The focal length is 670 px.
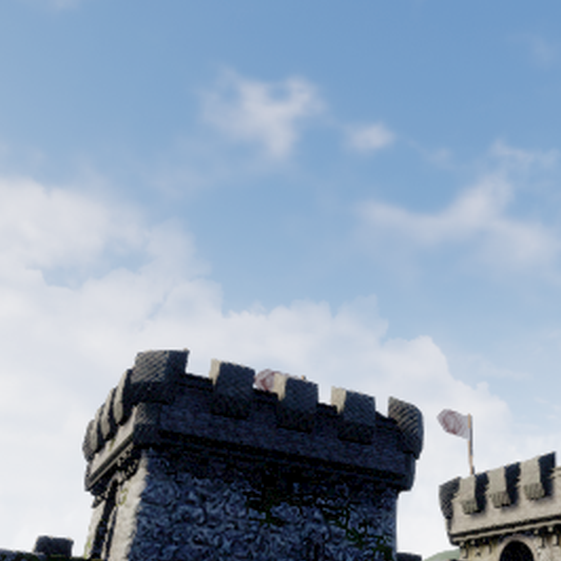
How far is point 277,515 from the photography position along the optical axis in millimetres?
23931

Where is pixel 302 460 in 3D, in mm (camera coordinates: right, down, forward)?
(940, 6713, 24696)

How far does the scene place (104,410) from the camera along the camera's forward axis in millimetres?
28629

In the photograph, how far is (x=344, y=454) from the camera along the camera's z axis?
25361mm

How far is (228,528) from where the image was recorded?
23.1m

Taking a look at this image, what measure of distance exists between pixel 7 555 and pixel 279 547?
28.9ft

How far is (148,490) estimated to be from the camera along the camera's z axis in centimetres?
2271

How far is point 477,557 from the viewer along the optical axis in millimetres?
35384

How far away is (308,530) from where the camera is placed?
2414 cm

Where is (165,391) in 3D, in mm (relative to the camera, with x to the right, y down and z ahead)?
(-3756, 3861, 23316)

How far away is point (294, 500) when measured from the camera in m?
24.4

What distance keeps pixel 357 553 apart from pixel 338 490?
231cm

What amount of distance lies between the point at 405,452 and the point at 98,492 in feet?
44.0

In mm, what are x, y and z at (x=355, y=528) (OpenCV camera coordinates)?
(2896, 9298, 24824)

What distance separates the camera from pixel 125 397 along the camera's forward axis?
1004 inches
